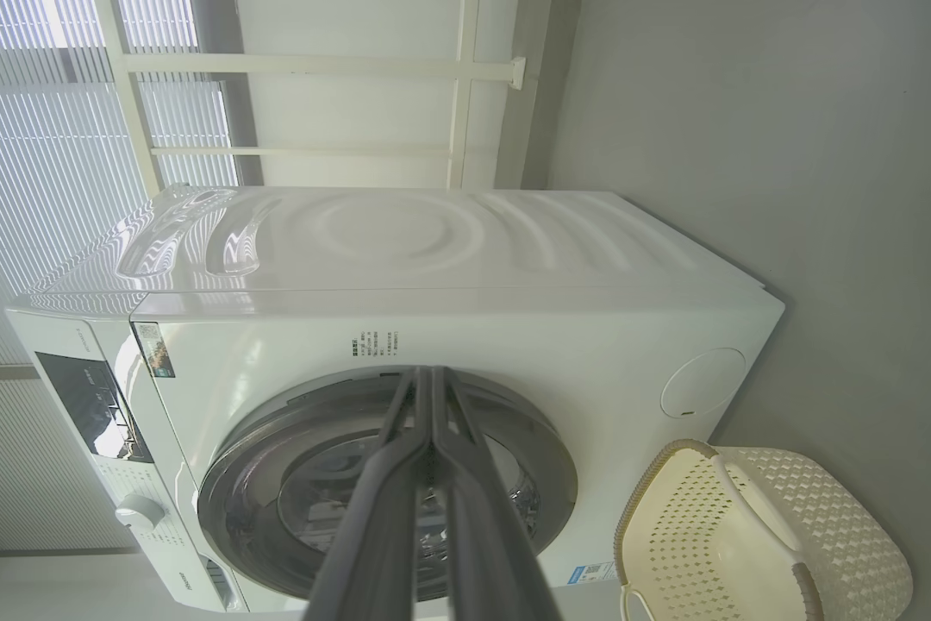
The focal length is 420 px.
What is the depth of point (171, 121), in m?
1.248
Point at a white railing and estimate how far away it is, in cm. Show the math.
Pixel: (459, 70)
Edges: (118, 98), (470, 98)
Apparent size = 470 − 118 = 352 px
Actual size ≈ 92.8 cm
Distance from the camera = focal length × actual size / apparent size = 420 × 92.8 / 352 = 110.7 cm
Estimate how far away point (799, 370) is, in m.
0.471
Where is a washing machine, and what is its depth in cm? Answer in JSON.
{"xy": [226, 333], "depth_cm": 41.0}
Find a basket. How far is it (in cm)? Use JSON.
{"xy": [820, 563], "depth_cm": 33.3}
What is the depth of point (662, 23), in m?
0.693
